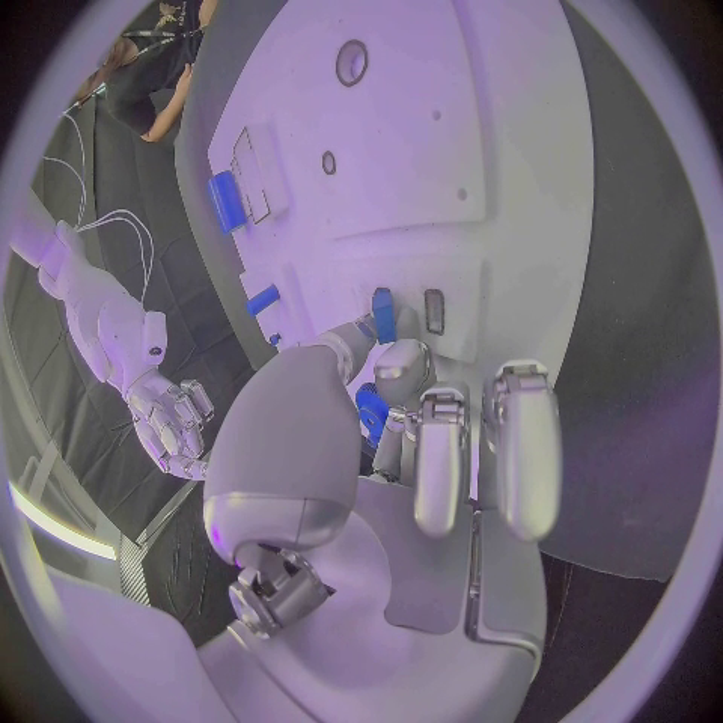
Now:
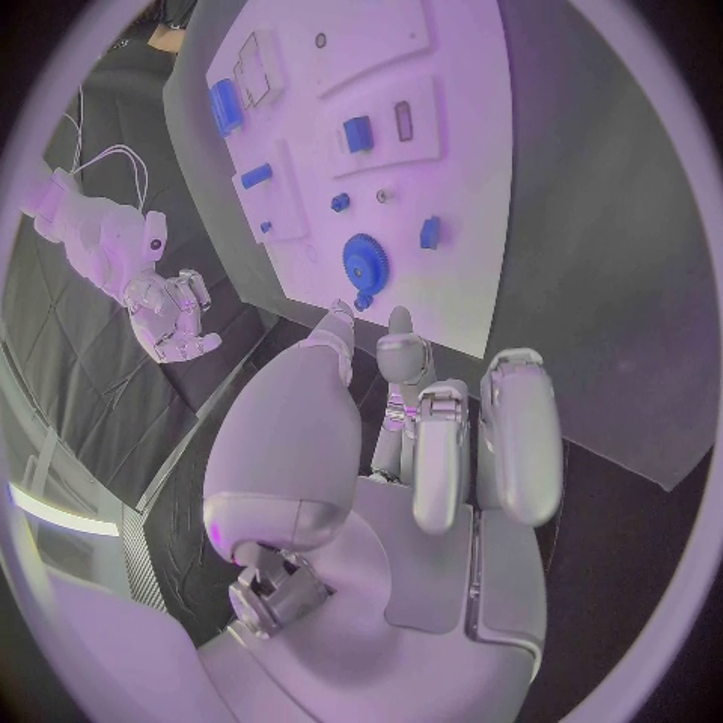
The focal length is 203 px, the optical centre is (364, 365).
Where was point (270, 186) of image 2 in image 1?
[278, 307]
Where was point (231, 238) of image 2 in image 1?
[241, 318]
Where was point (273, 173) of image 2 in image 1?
[281, 297]
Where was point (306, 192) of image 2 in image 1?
[317, 325]
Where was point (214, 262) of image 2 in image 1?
[226, 316]
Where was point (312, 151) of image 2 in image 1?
[323, 291]
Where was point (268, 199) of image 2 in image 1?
[277, 316]
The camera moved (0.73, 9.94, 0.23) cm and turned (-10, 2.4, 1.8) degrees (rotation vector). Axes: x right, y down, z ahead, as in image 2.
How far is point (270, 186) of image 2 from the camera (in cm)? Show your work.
Match in image 1: (278, 307)
Lens distortion: too large to triangulate
Depth by eye ≈ 22.1 cm
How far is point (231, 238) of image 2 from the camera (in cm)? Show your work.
Match in image 1: (241, 318)
Lens distortion: too large to triangulate
Depth by eye ≈ 42.3 cm
